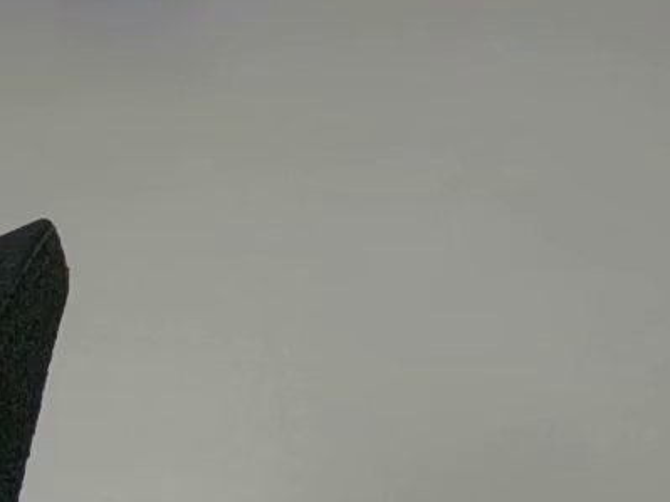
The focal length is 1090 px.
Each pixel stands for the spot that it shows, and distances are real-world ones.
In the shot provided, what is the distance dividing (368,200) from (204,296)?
0.206 ft

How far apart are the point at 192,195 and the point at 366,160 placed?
59mm

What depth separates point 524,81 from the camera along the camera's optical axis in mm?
394

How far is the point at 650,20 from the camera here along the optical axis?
1.371ft

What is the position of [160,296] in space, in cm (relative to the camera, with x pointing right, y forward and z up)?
(-5.0, 32.5, -1.4)

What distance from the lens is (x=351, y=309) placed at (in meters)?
0.311

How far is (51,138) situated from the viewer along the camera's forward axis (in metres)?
0.398

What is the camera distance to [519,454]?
10.36 inches

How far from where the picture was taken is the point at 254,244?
33.8cm

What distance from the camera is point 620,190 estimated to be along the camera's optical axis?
0.339 m

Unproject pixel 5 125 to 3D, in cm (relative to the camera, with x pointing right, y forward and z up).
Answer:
(-11.9, 40.9, 4.6)

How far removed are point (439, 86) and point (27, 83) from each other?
16.1 cm

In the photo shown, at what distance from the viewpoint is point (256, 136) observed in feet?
1.263

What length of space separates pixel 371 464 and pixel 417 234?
0.090m

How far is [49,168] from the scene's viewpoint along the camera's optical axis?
1.260ft

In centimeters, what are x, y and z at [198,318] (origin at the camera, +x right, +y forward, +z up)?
(-3.8, 31.5, -1.9)
